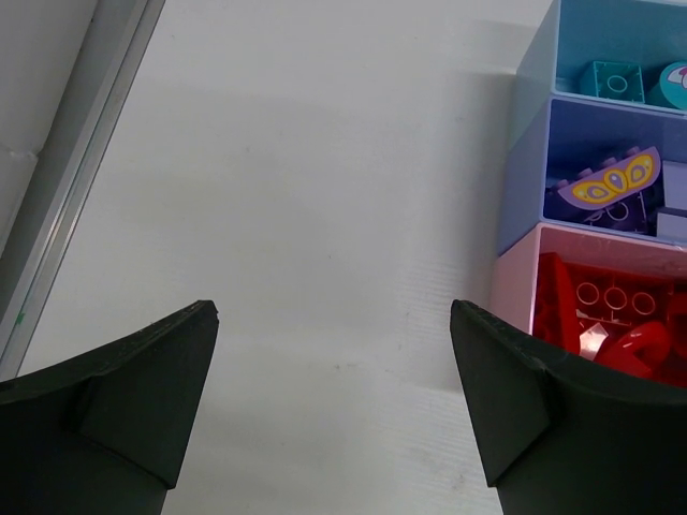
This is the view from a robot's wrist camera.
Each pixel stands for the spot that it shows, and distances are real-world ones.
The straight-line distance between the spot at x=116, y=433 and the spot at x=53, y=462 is two centimetres.
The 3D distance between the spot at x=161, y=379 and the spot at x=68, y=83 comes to thirty-nine centimetres.
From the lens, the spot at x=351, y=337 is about twenty-six centimetres away.
